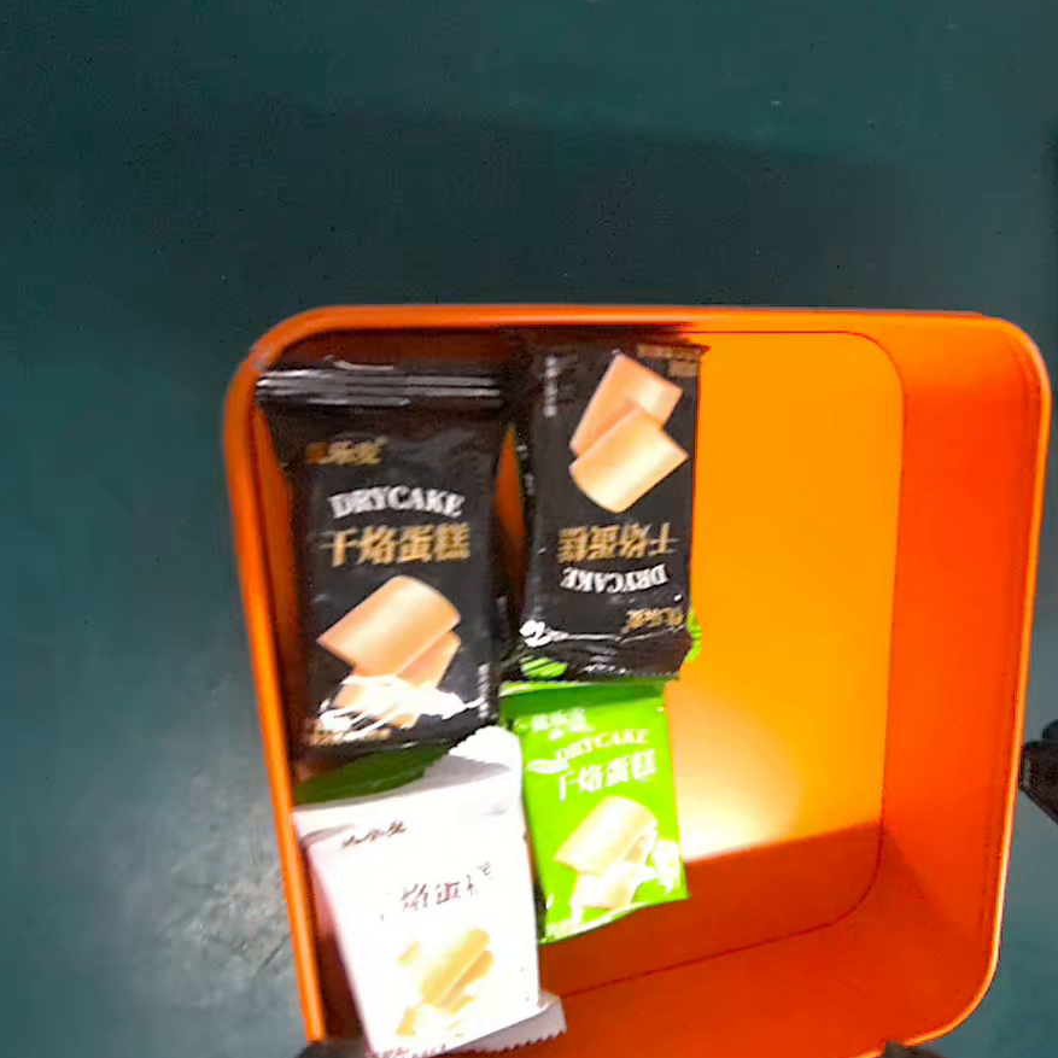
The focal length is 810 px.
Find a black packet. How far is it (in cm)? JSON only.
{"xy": [389, 437], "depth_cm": 17.0}
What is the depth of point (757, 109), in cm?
21.1
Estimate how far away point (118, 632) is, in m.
0.19
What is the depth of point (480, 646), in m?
0.18
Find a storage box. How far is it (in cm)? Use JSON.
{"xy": [847, 694], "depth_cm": 25.8}
